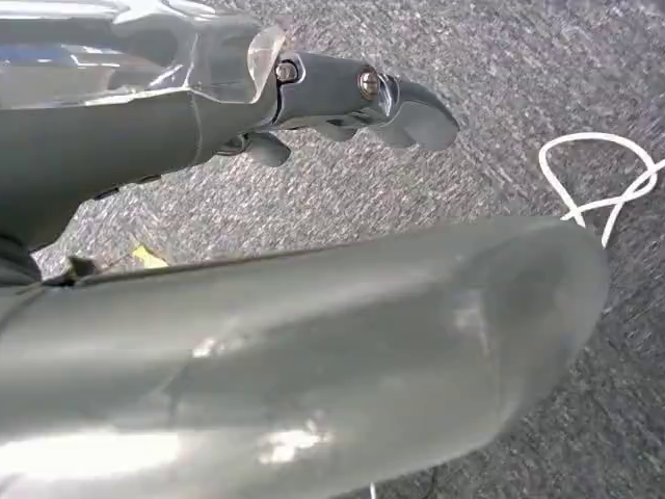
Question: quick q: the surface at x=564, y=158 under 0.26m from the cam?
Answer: no

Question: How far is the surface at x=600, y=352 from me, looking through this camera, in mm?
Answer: 597mm

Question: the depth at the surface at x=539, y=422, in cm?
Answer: 63.6cm

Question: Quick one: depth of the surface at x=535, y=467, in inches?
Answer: 25.3in

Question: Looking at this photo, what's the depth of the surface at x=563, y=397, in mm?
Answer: 620mm

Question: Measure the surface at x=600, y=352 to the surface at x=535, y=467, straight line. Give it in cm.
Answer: 19.8cm

